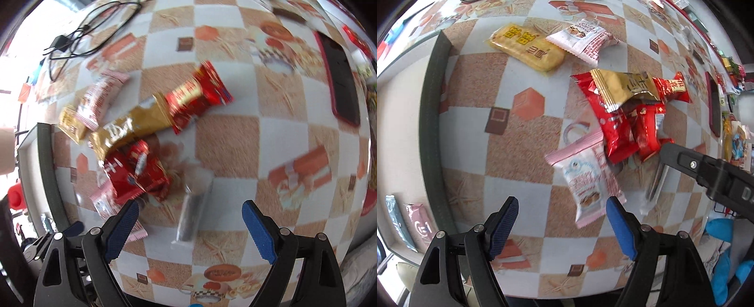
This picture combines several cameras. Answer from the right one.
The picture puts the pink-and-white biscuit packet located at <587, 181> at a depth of 14.0 cm.
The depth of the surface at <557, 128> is 14.0 cm.
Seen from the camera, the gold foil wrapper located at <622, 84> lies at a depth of 11.6 cm.
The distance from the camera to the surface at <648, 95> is 13.2 cm.
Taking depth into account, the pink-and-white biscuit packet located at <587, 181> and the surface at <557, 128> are 6.0 cm apart.
